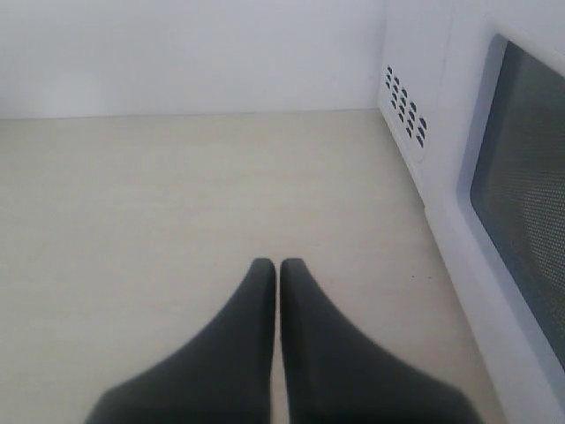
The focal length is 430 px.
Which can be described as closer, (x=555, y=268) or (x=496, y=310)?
(x=555, y=268)

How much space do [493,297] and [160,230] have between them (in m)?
0.306

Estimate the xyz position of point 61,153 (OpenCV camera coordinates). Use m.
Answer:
(-0.296, -0.053, 0.591)

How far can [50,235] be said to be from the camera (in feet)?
1.456

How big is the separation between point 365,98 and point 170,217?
0.356 m

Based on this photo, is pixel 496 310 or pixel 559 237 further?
pixel 496 310

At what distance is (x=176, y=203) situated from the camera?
0.481 m

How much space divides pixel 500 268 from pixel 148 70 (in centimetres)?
52.4

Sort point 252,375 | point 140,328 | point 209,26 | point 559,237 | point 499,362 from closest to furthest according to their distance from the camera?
point 252,375, point 559,237, point 499,362, point 140,328, point 209,26

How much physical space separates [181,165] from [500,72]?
37.9 cm

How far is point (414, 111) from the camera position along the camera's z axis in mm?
461

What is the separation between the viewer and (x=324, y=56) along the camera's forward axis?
617 millimetres

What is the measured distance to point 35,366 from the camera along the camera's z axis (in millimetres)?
318

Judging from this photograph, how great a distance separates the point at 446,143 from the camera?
36.9 centimetres

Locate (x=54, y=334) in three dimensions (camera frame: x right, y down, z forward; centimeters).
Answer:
(-17.6, 11.0, 34.1)

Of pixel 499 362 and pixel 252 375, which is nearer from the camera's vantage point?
pixel 252 375

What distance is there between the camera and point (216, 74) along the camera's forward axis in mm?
631

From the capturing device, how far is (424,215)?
451mm

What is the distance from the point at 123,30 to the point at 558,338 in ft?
1.933

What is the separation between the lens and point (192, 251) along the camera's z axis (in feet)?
1.363

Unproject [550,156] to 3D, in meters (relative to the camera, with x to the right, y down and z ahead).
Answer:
(0.148, -0.020, 0.241)

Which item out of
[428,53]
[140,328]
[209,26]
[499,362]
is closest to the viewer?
[499,362]

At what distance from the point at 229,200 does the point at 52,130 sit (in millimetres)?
345
